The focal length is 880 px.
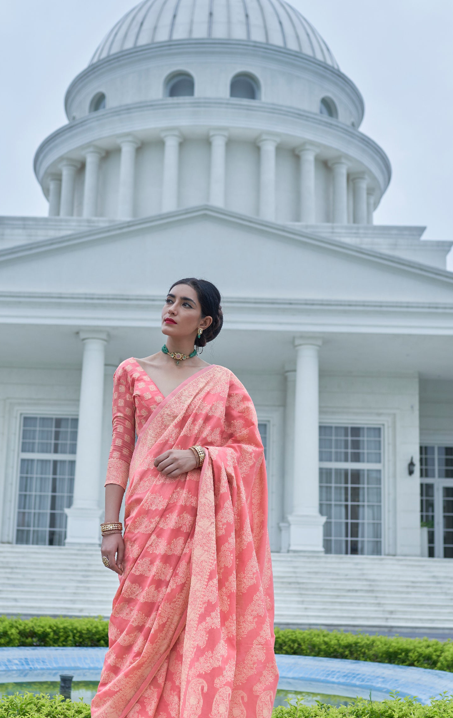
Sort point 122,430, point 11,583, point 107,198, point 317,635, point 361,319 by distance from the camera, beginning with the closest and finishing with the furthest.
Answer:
point 122,430
point 317,635
point 11,583
point 361,319
point 107,198

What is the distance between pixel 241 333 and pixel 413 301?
12.4ft

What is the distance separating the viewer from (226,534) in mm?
3346

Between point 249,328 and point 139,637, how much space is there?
51.0 feet

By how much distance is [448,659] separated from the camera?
7755 millimetres

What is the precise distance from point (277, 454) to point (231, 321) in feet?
15.1

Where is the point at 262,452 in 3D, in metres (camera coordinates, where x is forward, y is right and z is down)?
(3.71, 0.15, 0.39)

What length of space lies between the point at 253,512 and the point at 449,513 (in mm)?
20705

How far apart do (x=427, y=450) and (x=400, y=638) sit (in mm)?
15125

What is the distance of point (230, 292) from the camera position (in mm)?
19329

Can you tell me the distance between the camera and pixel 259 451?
3.63 m

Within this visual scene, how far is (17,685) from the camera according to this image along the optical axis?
5840mm

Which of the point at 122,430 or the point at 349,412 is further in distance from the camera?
the point at 349,412

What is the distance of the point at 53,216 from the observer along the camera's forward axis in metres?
30.0

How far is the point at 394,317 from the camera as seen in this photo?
18862 mm

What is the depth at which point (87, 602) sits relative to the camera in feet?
45.3

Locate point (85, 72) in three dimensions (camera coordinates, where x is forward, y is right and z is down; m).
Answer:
(32.92, -5.29, -10.76)

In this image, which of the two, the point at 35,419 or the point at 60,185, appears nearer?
the point at 35,419

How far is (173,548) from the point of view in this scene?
3.35 metres

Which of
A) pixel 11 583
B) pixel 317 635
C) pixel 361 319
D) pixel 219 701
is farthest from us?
pixel 361 319

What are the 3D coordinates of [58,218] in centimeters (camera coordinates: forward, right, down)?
(2693, -518, -434)

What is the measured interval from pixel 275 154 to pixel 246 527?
27.3 m

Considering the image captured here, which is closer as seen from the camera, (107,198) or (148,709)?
(148,709)
